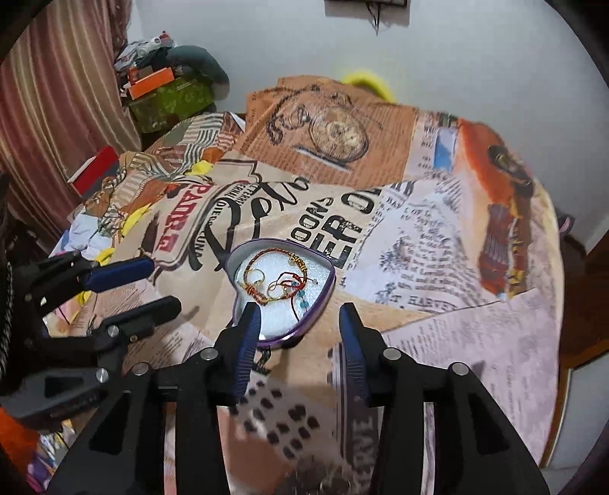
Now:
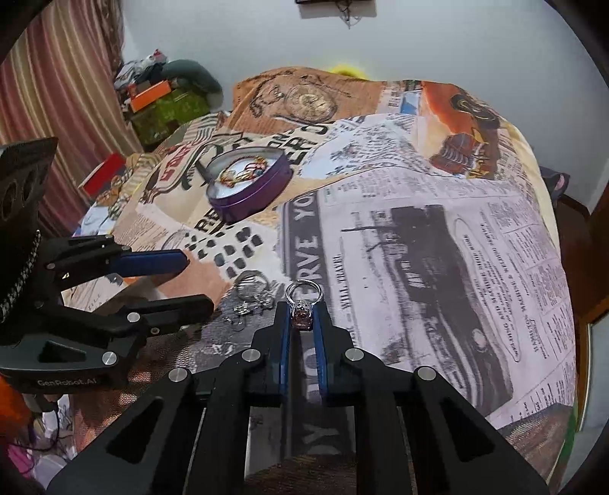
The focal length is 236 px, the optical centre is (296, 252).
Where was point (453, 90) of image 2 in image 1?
[490, 137]
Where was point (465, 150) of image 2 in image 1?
[502, 232]
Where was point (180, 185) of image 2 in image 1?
[187, 261]
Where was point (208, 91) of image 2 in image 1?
[213, 81]
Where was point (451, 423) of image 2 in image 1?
on the gripper
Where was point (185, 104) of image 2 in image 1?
[188, 94]
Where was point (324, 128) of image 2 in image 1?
[370, 202]
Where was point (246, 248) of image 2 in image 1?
[301, 429]
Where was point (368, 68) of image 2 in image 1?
[390, 80]
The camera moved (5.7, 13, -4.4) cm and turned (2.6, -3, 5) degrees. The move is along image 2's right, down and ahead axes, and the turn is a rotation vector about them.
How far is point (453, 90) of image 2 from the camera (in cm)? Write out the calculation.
In image 1: (490, 137)
Lens distortion: too large to triangulate
Depth by eye ~ 42.5 cm
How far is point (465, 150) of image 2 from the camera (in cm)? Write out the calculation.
In image 1: (502, 232)
Lens distortion: too large to triangulate
Depth by eye ~ 30.9 cm
